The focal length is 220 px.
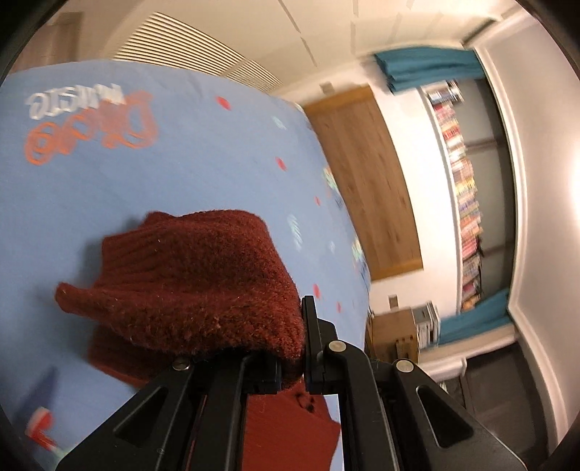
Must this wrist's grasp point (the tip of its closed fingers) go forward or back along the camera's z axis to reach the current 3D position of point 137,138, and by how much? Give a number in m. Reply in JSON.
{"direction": "forward", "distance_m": 0.099}

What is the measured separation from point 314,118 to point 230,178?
142.4 cm

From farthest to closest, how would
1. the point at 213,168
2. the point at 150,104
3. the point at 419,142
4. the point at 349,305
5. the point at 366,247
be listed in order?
the point at 366,247
the point at 419,142
the point at 349,305
the point at 213,168
the point at 150,104

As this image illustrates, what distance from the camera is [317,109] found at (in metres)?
1.496

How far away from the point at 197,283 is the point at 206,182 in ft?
0.964

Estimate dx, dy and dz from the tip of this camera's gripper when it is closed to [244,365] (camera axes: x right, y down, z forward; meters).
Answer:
(-0.016, 0.007, -0.063)

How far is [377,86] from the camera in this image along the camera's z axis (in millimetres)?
1339

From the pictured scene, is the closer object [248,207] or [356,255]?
[248,207]

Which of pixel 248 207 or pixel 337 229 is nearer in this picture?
pixel 248 207

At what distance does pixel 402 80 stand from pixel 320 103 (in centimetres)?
68.3

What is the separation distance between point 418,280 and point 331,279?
4.769 ft

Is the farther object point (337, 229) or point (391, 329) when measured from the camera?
point (391, 329)

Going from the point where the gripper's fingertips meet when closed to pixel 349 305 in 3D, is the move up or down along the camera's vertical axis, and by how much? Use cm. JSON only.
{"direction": "down", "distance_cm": 26.4}

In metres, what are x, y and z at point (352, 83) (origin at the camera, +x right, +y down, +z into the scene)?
(0.472, -1.264, 1.384)

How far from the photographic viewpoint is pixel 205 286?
0.326 feet

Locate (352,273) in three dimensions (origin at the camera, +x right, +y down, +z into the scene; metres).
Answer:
(0.349, 0.177, 1.256)

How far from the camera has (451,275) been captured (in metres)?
1.717

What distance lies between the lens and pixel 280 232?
0.547 meters

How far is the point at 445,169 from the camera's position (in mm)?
1421

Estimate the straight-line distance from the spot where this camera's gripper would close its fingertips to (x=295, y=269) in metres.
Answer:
0.441

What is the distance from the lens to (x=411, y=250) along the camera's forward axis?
1.710 meters

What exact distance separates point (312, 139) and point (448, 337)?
2354 mm

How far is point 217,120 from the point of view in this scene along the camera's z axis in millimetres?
416

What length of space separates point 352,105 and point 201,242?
174.5 centimetres

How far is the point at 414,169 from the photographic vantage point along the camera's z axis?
150.7 centimetres

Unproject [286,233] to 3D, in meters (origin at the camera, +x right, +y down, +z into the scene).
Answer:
(-0.014, -0.024, 0.580)

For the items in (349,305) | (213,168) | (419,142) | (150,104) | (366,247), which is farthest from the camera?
(366,247)
